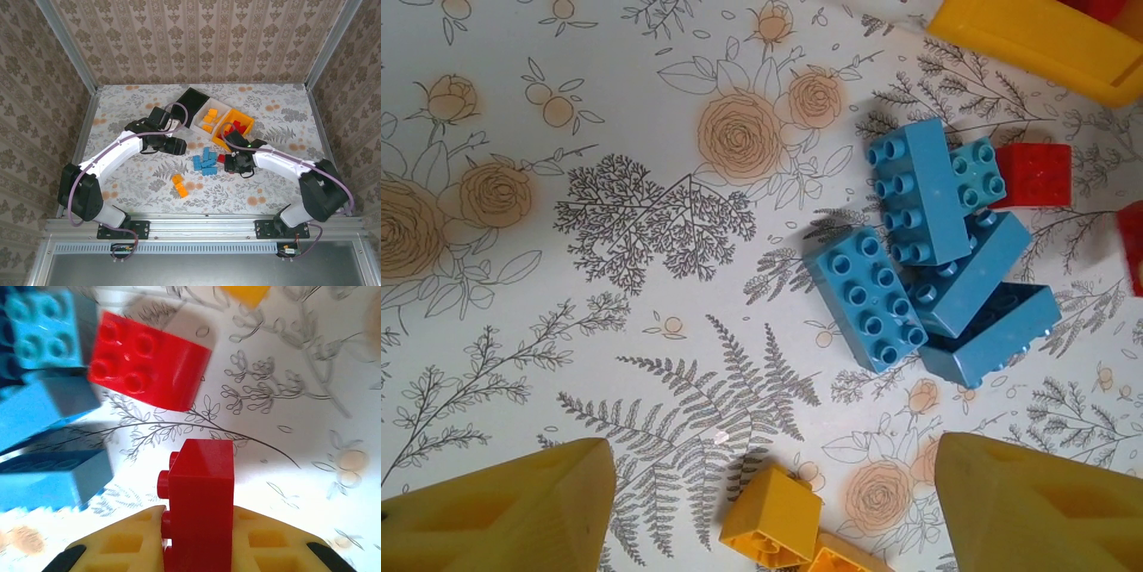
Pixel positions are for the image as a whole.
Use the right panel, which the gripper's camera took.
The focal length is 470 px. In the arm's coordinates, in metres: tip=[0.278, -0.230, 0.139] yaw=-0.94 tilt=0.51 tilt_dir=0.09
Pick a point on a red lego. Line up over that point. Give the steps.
Red lego: pixel (1033, 175)
Going straight down, the gripper lands at: (697, 358)
Error right in the image ≈ 0.168 m
Error up in the image ≈ 0.086 m
Image right, in the arm's axes = (cos(yaw), sin(yaw)) = (cos(-0.94), sin(-0.94)) = (0.590, -0.808)
Image up, in the arm's axes = (-sin(yaw), cos(yaw)) = (0.808, 0.590)
Move = error right × image right + error up × image up = 0.168 × (0.590, -0.808) + 0.086 × (0.808, 0.590) = (0.169, -0.085) m
New position = tip + move = (0.278, -0.230) + (0.169, -0.085) = (0.447, -0.315) m
Length of the move = √(0.169² + (-0.085)²) = 0.189 m
Lined up before moving (within 0.02 m)? 0.189 ≥ 0.02, so no
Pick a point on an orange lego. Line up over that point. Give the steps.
Orange lego: pixel (774, 516)
Going straight down, the gripper lands at: (697, 358)
Error right in the image ≈ 0.028 m
Error up in the image ≈ -0.066 m
Image right, in the arm's axes = (cos(yaw), sin(yaw)) = (cos(-0.94), sin(-0.94)) = (0.590, -0.808)
Image up, in the arm's axes = (-sin(yaw), cos(yaw)) = (0.808, 0.590)
Move = error right × image right + error up × image up = 0.028 × (0.590, -0.808) + (-0.066) × (0.808, 0.590) = (-0.037, -0.062) m
New position = tip + move = (0.278, -0.230) + (-0.037, -0.062) = (0.241, -0.292) m
Length of the move = √((-0.037)² + (-0.062)²) = 0.072 m
Lined up before moving (within 0.02 m)? 0.072 ≥ 0.02, so no
